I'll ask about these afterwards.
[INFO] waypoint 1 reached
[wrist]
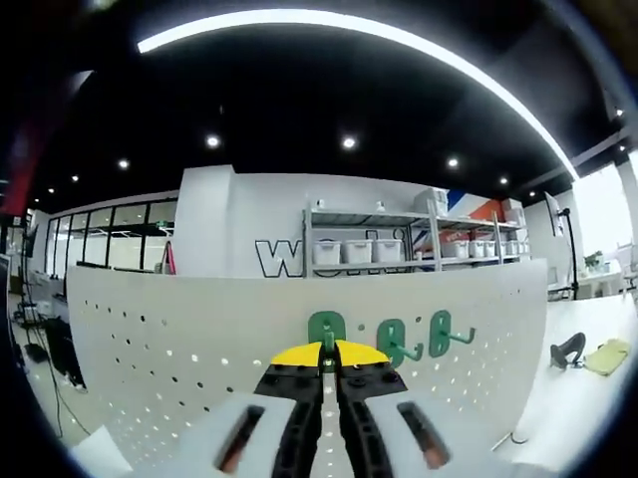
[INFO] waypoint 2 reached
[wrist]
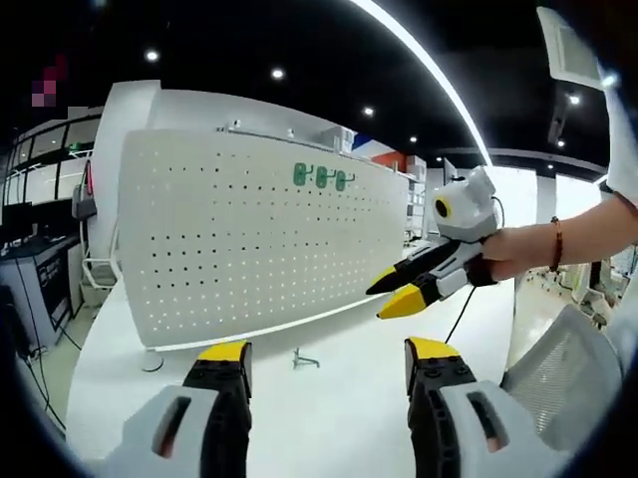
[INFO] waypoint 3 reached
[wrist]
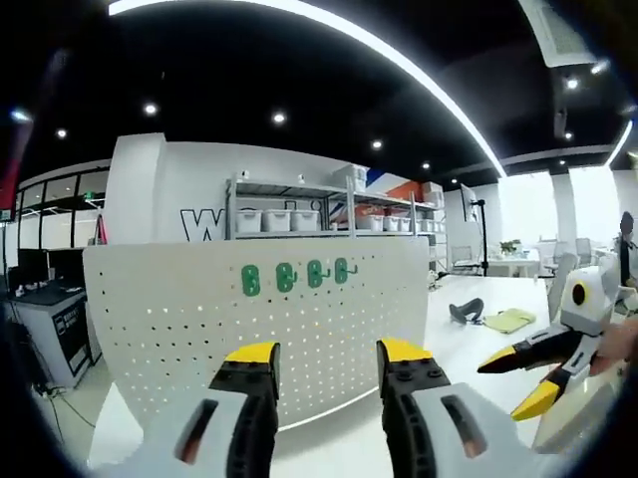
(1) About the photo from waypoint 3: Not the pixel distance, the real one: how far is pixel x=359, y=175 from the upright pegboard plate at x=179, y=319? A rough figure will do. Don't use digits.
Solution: three thousand one hundred nine millimetres
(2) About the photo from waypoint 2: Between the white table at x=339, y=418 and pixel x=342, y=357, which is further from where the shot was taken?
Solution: pixel x=342, y=357
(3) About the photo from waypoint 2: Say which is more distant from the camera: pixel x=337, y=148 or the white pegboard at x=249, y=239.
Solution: pixel x=337, y=148
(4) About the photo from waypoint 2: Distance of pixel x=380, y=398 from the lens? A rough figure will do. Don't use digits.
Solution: two hundred thirty-six millimetres
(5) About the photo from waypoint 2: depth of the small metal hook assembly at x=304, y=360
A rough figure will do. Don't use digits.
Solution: three hundred twenty-one millimetres
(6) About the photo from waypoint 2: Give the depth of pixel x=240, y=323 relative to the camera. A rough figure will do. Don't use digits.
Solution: three hundred fifty-six millimetres
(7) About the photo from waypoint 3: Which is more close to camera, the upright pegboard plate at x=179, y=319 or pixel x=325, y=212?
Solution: the upright pegboard plate at x=179, y=319
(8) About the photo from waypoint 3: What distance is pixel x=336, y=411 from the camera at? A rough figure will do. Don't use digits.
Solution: three hundred forty-seven millimetres
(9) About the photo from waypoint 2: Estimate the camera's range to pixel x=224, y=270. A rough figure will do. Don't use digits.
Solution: three hundred twenty-four millimetres
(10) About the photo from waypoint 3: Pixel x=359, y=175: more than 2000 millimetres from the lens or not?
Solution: yes
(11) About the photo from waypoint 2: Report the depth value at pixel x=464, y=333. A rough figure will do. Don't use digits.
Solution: three hundred eighty-nine millimetres
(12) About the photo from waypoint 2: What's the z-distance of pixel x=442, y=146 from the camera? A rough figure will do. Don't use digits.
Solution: four thousand one hundred forty-three millimetres
